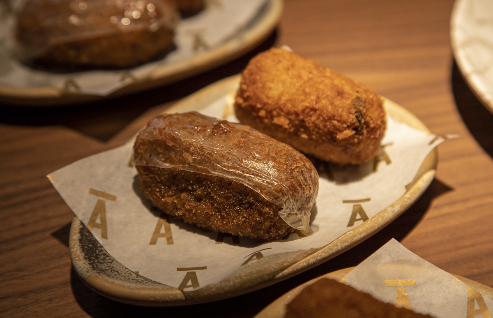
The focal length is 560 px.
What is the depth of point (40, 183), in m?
0.264
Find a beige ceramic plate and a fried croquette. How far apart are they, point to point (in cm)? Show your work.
Beige ceramic plate: pixel (247, 275), depth ≈ 19.5 cm
Fried croquette: pixel (225, 177), depth ≈ 21.1 cm
Gap across the image ≈ 3.5 cm
Depth gap = 21.1 - 19.5 = 1.6 cm
Total distance = √(gap across the image² + depth gap²) = √(3.5² + 1.6²) = 3.8 cm
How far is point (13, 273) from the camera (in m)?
0.223
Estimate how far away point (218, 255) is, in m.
0.213
